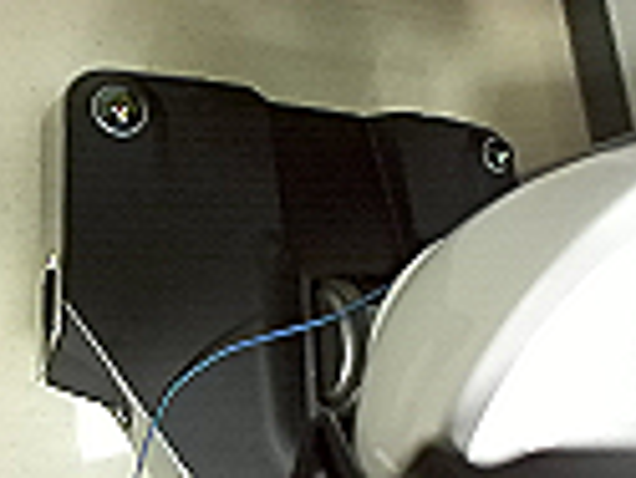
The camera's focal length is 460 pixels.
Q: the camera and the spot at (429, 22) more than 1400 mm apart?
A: no
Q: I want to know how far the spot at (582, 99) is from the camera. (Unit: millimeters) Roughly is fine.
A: 1354 mm
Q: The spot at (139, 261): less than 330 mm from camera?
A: no
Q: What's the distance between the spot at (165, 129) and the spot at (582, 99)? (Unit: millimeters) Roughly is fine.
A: 1284 mm
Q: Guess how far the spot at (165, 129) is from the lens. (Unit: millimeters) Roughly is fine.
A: 475 mm
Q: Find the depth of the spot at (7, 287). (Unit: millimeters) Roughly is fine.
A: 630 mm
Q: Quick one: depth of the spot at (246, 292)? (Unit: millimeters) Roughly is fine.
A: 461 mm
